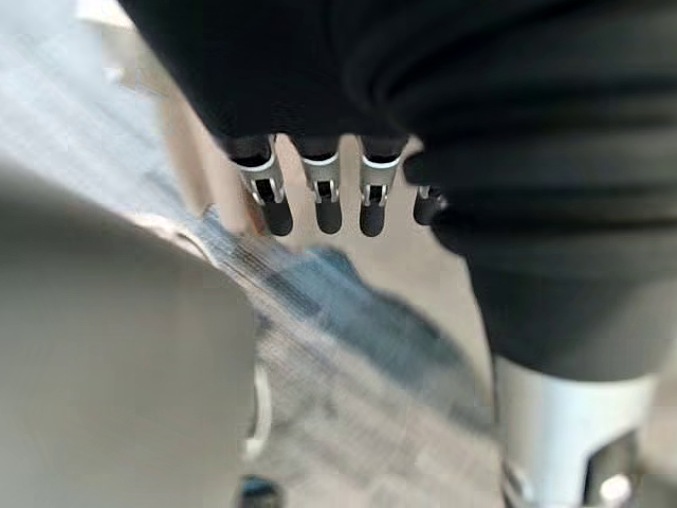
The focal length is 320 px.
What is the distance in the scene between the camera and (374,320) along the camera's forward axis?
0.63 meters

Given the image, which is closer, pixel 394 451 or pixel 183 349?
pixel 183 349

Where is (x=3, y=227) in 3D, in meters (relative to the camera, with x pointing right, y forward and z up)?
(-0.112, 0.103, 0.012)

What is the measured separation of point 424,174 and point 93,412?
0.446 ft

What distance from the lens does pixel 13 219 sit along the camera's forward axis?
10.6cm

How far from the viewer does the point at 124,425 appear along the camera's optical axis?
122 millimetres

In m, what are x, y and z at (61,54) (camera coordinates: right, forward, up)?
(-0.511, 0.565, 0.375)

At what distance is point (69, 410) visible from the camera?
0.350ft

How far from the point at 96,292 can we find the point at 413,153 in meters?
0.13

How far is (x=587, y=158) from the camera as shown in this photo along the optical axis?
0.05 metres

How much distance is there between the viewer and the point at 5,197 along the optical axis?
0.349 ft

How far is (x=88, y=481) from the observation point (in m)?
0.11

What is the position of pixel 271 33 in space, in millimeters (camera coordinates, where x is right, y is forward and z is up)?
(-14, 60, 43)

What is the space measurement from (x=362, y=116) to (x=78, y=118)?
0.71 meters

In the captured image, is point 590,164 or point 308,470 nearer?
point 590,164

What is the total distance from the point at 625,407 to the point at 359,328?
0.56m

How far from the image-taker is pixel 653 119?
4.4cm

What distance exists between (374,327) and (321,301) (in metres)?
0.12

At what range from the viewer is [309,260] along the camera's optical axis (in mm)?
621

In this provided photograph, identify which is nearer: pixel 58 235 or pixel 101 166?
pixel 58 235

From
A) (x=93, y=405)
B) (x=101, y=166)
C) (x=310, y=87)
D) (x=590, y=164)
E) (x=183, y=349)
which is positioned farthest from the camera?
(x=101, y=166)

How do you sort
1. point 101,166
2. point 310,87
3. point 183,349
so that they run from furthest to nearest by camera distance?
point 101,166, point 183,349, point 310,87

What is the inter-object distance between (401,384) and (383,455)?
13.1 cm
